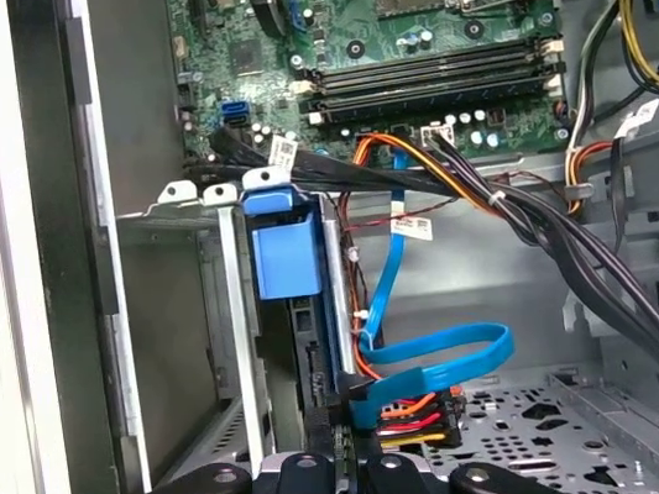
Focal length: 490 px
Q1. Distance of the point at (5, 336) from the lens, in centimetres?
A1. around 35.6 centimetres

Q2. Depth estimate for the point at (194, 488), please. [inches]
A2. around 4.0 inches

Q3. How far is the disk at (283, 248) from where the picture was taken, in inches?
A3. around 7.1 inches

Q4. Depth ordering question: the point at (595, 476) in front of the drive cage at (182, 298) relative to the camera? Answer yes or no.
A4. yes

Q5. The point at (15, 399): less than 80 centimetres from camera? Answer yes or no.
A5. yes

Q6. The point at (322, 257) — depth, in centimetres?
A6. around 18.9 centimetres

